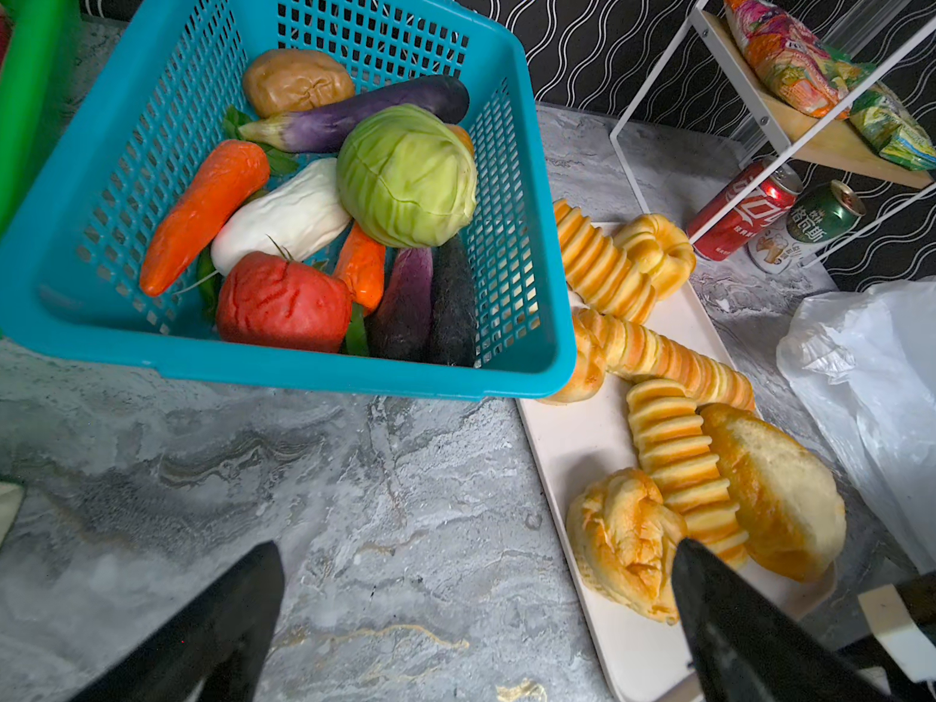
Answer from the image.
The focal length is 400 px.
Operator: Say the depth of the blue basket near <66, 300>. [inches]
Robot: 6.5
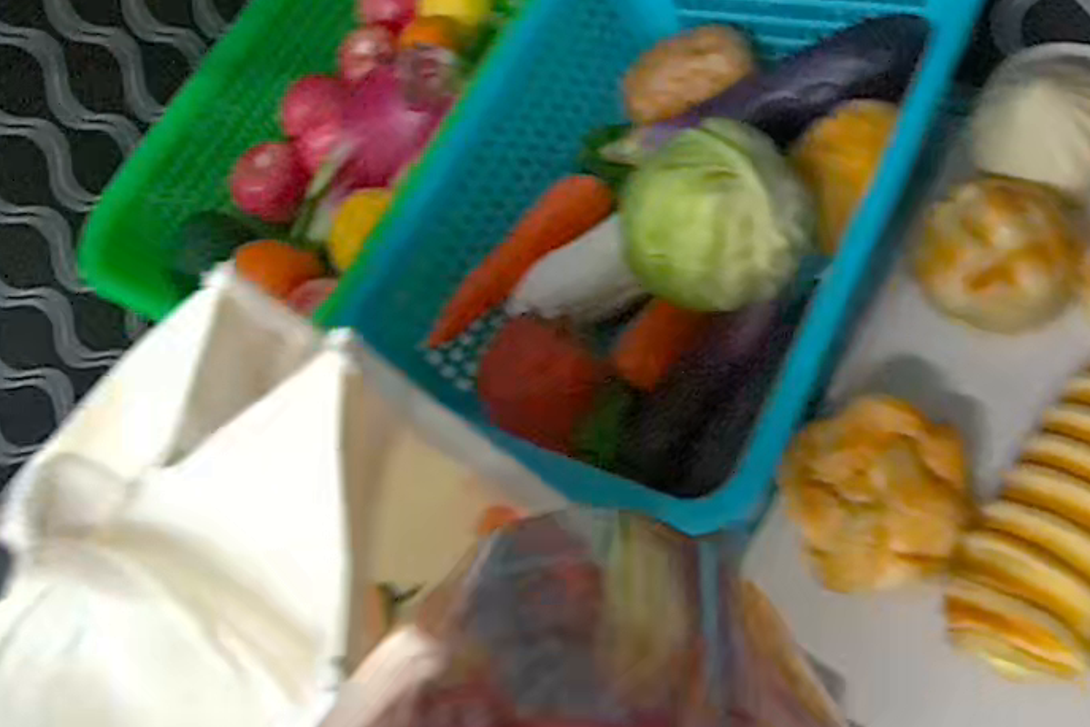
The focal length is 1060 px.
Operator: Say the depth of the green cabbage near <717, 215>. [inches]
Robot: 20.1
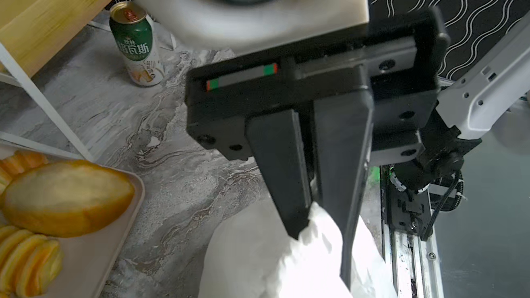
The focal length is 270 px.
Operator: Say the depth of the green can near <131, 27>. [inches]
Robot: 16.4
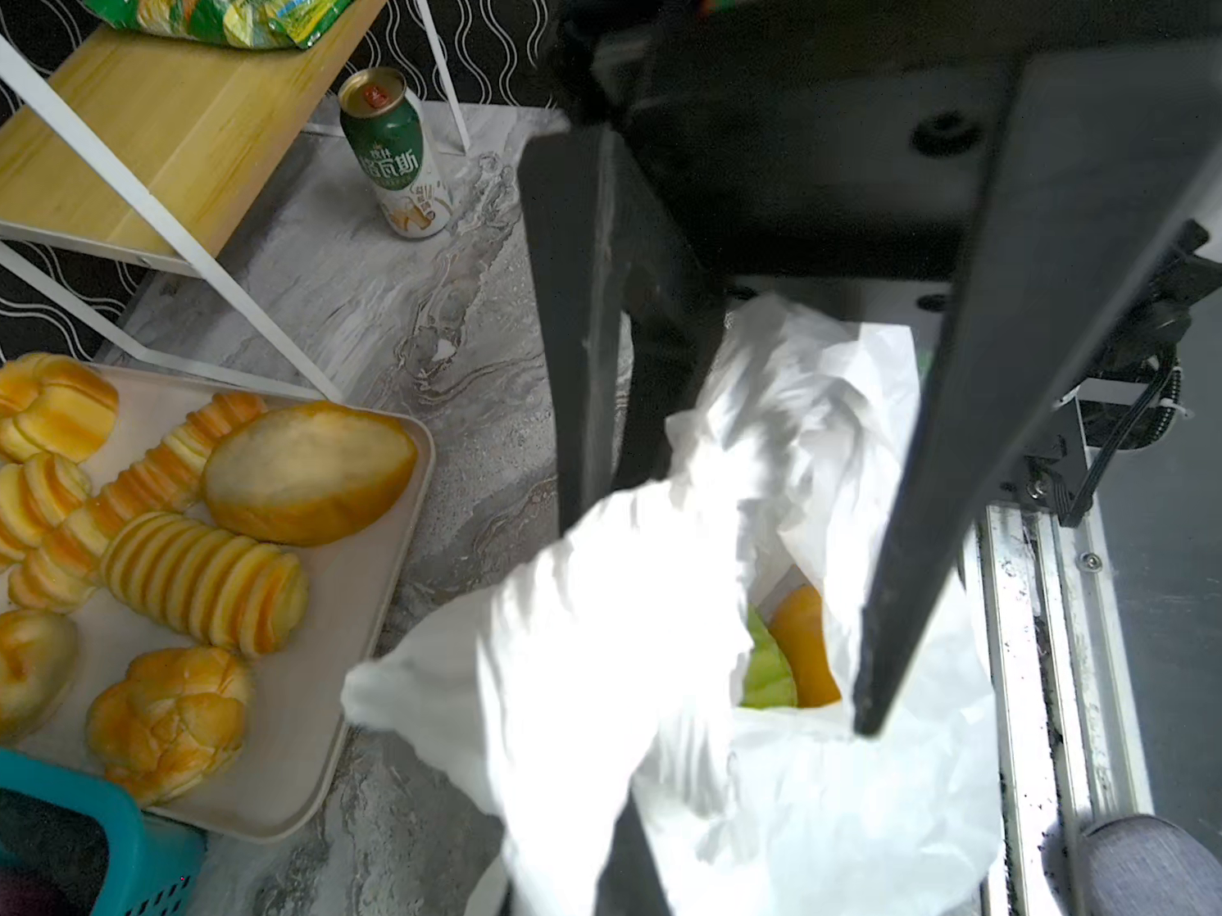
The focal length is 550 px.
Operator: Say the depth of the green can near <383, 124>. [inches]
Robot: 16.6
